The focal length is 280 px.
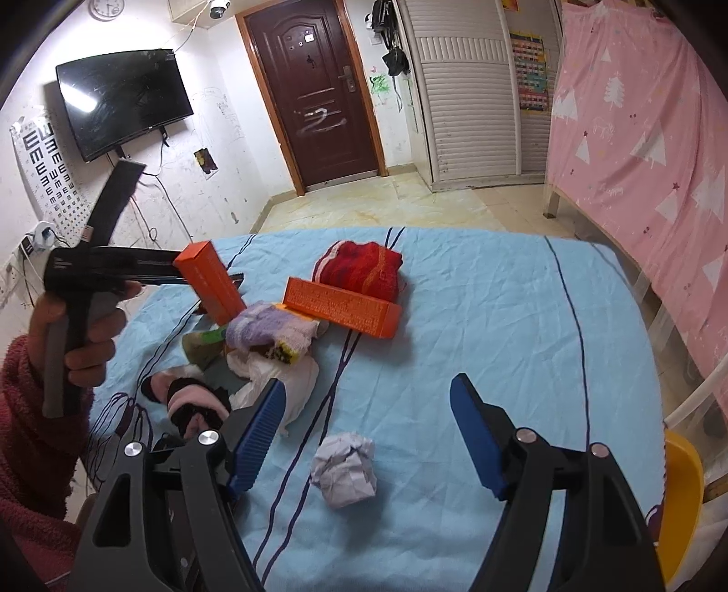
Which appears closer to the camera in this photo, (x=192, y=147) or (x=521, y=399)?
(x=521, y=399)

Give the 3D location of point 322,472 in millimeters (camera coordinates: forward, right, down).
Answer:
(119, -21, 79)

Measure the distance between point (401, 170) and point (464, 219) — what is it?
110.7 centimetres

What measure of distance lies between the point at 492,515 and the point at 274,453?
0.131 m

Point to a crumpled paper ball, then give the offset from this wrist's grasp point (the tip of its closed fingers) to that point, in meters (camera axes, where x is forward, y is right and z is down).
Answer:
(344, 468), offset (-0.013, -0.011, 0.037)

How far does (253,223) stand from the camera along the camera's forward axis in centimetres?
215.2

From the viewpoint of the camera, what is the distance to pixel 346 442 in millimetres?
124

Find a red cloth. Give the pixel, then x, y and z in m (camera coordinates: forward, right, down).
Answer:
[364, 268], at (0.218, -0.001, -0.033)

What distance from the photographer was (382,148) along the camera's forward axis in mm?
2279

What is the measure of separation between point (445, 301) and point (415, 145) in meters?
2.335

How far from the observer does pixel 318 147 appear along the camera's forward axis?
2263mm

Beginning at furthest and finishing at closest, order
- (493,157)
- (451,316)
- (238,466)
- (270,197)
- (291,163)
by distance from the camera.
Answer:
(270,197), (291,163), (493,157), (451,316), (238,466)

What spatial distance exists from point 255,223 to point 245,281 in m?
2.177

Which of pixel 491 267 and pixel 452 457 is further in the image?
pixel 491 267

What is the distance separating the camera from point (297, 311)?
214 mm

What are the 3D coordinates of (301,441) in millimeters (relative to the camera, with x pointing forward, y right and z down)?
(155, -39, 80)

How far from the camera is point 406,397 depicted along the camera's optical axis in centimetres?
16.4

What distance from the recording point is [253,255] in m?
0.328

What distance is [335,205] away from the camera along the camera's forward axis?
2190 millimetres
